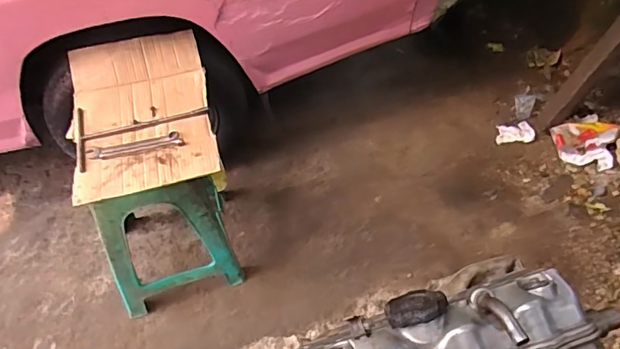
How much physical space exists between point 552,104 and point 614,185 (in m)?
0.329

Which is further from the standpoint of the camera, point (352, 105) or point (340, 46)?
point (352, 105)

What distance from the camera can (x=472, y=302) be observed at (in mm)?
504

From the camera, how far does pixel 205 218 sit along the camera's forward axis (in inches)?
45.96

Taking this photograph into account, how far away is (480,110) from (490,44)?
14.43 inches

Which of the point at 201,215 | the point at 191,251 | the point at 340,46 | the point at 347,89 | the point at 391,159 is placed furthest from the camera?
the point at 347,89

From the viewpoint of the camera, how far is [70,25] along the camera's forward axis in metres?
1.106

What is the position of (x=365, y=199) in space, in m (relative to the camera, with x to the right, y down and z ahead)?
(0.173, 0.078, 1.548)

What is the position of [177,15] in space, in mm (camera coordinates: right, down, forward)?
(-305, -367, 1138)

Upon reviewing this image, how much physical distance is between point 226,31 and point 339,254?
0.699m

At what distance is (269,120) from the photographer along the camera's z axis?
159.5 cm

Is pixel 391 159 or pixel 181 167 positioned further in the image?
pixel 391 159

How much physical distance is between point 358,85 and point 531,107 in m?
0.610

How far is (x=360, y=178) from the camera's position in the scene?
63.00 inches

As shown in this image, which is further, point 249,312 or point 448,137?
point 448,137

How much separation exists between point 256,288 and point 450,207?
2.098 ft

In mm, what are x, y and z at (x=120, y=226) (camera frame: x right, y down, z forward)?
(-418, 116, 1089)

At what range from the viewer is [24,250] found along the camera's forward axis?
4.775 feet

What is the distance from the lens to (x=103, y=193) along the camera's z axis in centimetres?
102.6

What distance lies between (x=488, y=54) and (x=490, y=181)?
0.632 m

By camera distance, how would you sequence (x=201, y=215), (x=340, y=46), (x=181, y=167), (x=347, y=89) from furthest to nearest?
(x=347, y=89) → (x=340, y=46) → (x=201, y=215) → (x=181, y=167)

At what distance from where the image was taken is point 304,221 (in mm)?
1522

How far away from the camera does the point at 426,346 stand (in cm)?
47.6
